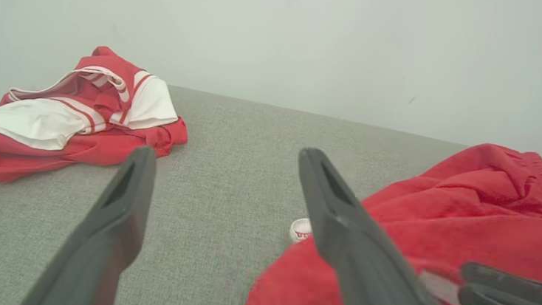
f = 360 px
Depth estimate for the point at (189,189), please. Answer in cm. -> 31
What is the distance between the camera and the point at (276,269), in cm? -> 22
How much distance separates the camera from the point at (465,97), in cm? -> 71
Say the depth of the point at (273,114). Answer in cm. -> 49
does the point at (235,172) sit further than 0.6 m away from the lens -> No
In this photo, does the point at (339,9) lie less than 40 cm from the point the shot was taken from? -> No
